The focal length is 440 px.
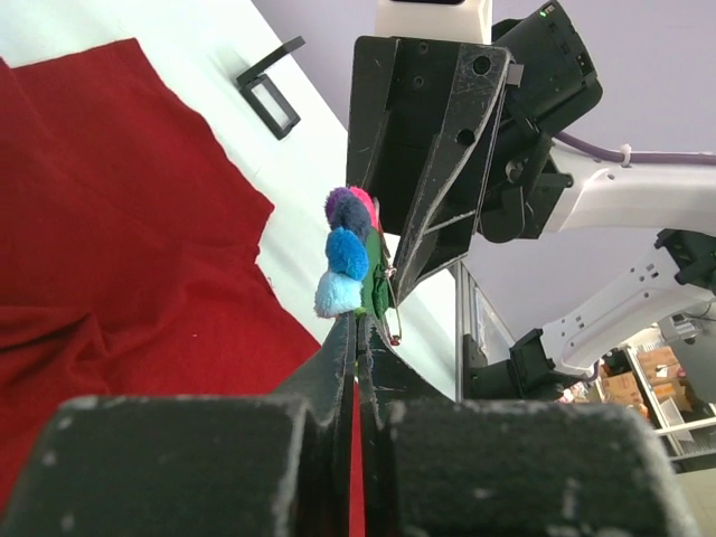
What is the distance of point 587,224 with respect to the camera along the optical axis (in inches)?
14.05

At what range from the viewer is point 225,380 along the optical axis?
298mm

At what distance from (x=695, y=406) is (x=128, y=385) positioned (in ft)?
15.649

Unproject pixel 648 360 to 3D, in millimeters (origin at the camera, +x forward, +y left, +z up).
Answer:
(3978, -2633, -818)

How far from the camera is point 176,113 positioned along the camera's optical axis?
0.369m

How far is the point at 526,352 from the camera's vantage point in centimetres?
59.6

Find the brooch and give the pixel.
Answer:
(349, 251)

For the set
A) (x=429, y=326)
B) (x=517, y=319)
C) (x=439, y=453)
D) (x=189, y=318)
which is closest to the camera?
(x=439, y=453)

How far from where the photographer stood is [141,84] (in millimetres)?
353

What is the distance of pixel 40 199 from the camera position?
245 mm

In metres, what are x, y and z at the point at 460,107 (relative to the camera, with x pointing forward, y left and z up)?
(0.195, -0.044, 0.073)

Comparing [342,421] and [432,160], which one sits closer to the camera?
[342,421]

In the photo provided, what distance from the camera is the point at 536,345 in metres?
0.585

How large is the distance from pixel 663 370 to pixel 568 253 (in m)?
3.947

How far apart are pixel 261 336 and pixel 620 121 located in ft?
2.182

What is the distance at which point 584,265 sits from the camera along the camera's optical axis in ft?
2.804

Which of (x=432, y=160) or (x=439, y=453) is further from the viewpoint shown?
(x=432, y=160)

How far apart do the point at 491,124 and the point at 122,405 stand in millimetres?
211
